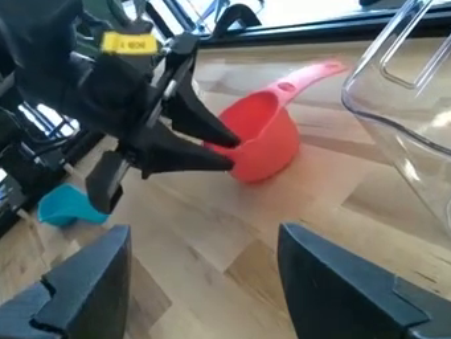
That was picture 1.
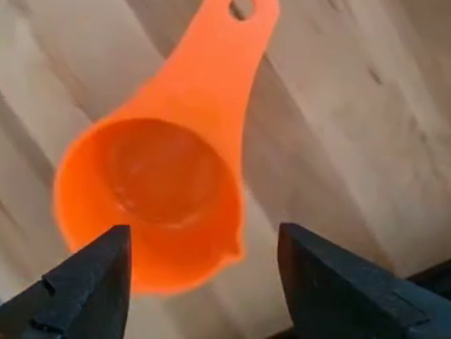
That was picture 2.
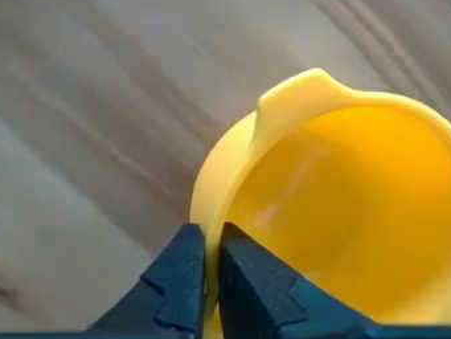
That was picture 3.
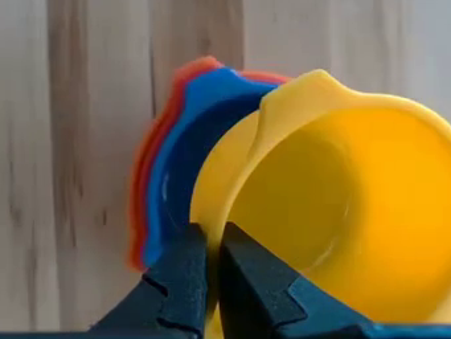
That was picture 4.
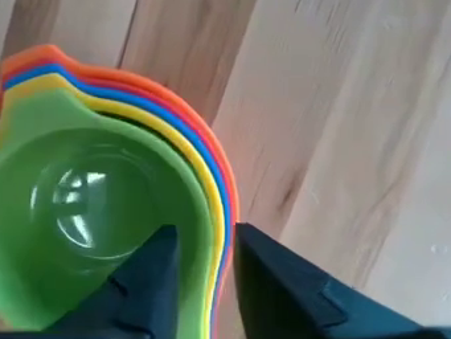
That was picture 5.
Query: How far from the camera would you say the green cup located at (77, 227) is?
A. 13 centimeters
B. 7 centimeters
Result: A.
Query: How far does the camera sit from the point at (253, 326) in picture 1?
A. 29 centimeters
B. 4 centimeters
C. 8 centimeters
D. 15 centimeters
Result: A.
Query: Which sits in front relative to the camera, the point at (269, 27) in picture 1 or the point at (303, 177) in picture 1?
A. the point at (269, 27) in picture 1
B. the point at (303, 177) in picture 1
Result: B.
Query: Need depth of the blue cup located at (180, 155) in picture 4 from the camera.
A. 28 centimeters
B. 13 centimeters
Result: B.
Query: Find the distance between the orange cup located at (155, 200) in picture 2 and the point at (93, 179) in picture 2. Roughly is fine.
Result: 4 centimeters.
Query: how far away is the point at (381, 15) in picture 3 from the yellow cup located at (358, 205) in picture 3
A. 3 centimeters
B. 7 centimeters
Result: B.
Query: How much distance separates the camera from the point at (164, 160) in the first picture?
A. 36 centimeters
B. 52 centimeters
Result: A.
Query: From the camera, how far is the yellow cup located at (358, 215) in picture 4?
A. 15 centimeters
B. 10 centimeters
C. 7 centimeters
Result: A.
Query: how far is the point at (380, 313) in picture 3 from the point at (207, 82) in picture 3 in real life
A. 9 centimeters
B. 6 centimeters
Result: A.
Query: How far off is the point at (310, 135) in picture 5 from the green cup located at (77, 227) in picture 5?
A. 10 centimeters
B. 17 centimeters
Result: A.
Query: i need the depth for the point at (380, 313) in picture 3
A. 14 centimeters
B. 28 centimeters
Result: A.
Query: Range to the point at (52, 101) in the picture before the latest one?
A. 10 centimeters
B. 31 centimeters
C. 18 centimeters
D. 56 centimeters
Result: C.
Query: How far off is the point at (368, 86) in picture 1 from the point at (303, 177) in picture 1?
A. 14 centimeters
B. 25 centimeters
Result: A.
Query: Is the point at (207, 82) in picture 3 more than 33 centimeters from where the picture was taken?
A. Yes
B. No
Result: B.
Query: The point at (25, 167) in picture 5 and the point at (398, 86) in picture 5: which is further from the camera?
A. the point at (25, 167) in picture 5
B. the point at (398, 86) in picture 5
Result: B.
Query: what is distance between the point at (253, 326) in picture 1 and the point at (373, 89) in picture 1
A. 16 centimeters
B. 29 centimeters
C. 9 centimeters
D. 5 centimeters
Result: A.
